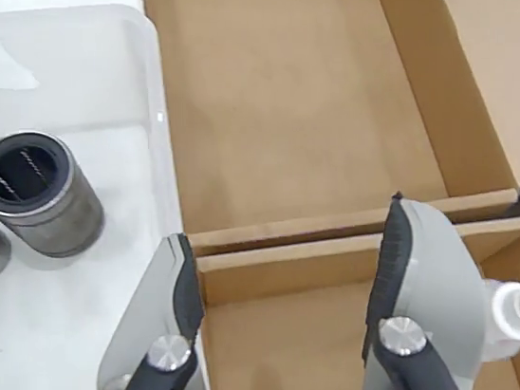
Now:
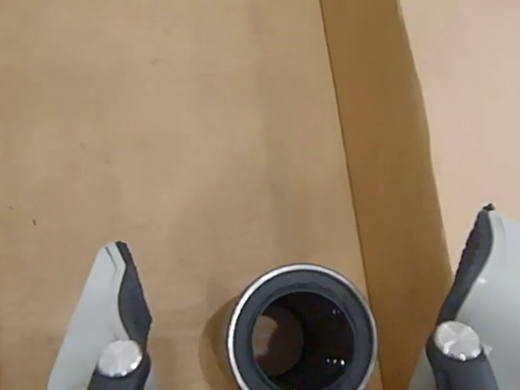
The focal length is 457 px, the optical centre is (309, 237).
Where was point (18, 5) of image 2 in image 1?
[208, 2]
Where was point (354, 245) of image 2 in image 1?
[417, 122]
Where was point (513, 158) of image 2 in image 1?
[510, 60]
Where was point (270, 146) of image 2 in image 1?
[358, 69]
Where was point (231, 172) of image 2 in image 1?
[337, 83]
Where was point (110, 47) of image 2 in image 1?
[261, 21]
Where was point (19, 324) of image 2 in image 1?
[230, 160]
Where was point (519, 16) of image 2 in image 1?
out of view
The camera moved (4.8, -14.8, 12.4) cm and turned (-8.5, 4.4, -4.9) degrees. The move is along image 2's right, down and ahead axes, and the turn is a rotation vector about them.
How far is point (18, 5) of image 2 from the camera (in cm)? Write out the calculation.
In image 1: (208, 2)
Lens distortion: too large to triangulate
Depth by eye ≈ 21.5 cm
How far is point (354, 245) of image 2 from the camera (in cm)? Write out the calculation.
In image 1: (417, 122)
Lens distortion: small
Corrected for the turn = (417, 122) rotated by (8.5, -4.4, 4.9) degrees = (397, 58)
Shift in y = 58 - 245 = -187 px
Pixels from centre = 58 - 237 = -179 px
Depth = (focal length × move down - pixels from centre × move ahead) / shift = (457 × (-14.8) - (-179) × 12.4) / (-187) = (-6763.6 - (-2219.6)) / (-187) = -4544 / (-187) = 24.3 cm
